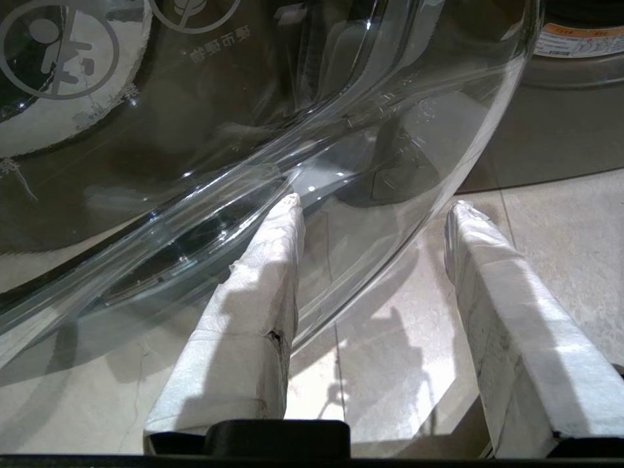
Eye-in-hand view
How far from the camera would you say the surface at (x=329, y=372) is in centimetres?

68.4 centimetres.

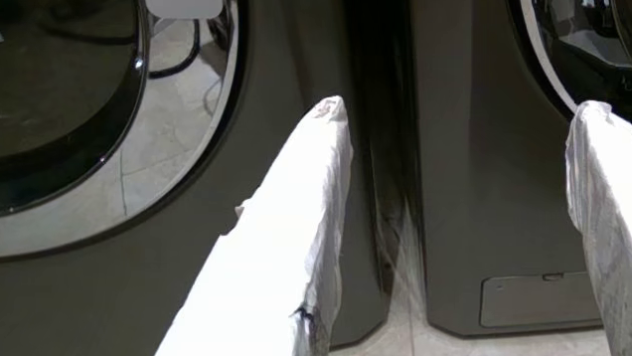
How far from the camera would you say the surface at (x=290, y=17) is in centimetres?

48.9 centimetres.

